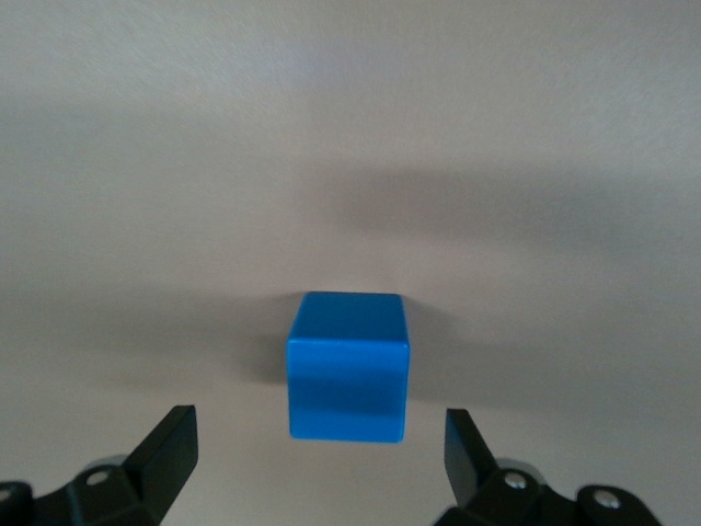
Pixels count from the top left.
[request] In the gripper frame, how far must I translate up or down so I'm aligned with the blue block at [348, 339]?
[reply] Up 3.0 centimeters.
[request] i need the depth for the blue block at [348, 339]
[reply] 16.5 centimeters.
